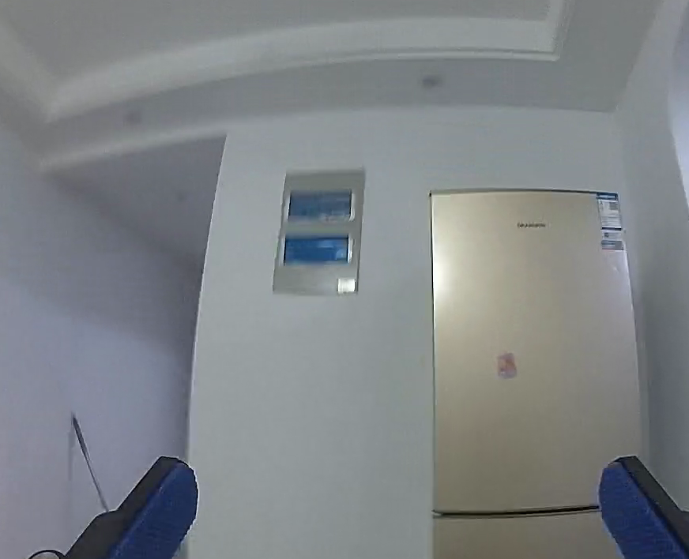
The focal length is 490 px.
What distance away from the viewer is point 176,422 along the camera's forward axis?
360.0cm

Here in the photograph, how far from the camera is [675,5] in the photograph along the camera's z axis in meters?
1.068

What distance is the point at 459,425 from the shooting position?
1034 mm

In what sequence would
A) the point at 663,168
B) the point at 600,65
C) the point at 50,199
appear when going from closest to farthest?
the point at 663,168
the point at 600,65
the point at 50,199

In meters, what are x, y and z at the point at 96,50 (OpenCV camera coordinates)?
(-1.151, -1.051, 1.822)

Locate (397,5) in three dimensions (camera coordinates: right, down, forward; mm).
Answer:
(173, -1045, 1622)

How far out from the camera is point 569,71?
1.607 m

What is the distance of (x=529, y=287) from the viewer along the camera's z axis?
3.612 feet

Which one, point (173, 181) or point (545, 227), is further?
point (173, 181)

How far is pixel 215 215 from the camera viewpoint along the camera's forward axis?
191.9 centimetres

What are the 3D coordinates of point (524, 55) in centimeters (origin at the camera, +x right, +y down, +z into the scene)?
(63.9, -84.6, 157.6)

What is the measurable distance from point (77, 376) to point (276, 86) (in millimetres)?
2054

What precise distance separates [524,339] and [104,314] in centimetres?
274.7

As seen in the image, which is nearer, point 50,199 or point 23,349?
point 23,349

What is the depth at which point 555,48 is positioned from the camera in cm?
153.7

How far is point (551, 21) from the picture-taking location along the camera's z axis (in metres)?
1.529

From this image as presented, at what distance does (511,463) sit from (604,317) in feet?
1.364

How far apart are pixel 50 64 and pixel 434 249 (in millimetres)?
2038

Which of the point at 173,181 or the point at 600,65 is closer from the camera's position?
the point at 600,65

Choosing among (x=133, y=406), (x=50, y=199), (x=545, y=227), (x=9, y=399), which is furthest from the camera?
(x=133, y=406)

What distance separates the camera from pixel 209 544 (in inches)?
59.57

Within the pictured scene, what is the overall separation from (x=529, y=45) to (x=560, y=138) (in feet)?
1.371

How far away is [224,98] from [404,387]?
4.622ft
